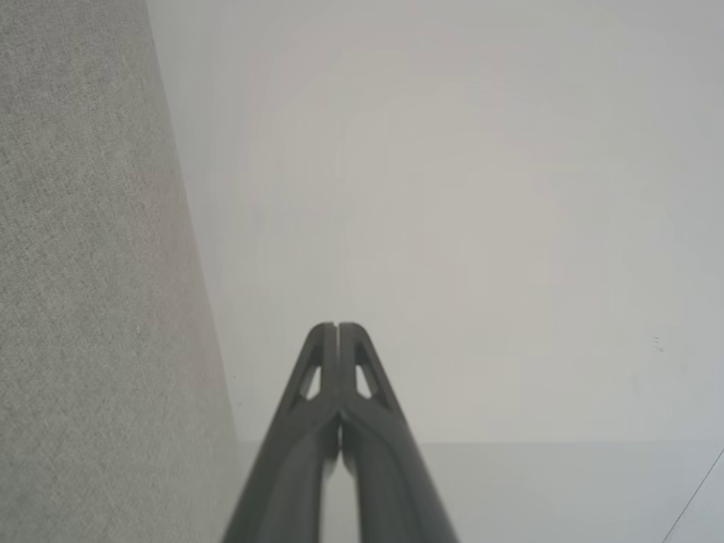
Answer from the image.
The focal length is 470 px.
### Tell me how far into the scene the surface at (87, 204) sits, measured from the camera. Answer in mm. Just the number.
228

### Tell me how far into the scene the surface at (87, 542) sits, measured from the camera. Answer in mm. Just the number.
227

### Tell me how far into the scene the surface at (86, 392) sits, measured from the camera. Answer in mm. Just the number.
226

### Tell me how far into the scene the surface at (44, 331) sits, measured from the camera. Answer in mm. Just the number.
195

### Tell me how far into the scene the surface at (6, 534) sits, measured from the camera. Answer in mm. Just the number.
174

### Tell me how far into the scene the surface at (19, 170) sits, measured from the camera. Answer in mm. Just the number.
178

